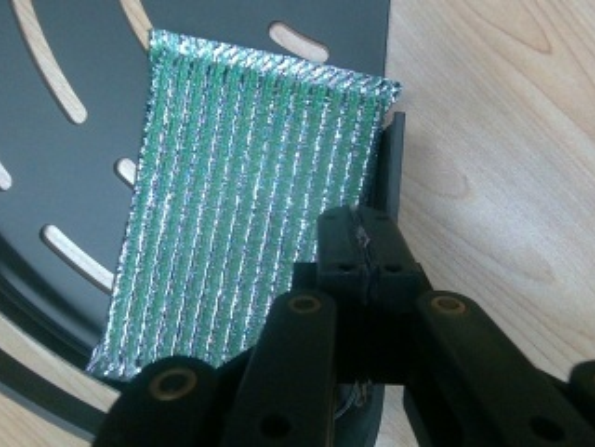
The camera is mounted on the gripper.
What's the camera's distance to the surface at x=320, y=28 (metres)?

Its depth is about 0.16 metres.

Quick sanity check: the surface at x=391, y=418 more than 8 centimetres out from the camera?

yep

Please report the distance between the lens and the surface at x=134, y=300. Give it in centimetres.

Approximately 16 centimetres.

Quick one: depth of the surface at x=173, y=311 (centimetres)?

That's 16 centimetres.

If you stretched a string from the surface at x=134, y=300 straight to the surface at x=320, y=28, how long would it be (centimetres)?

Roughly 13 centimetres in a straight line.

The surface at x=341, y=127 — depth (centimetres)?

15 centimetres.

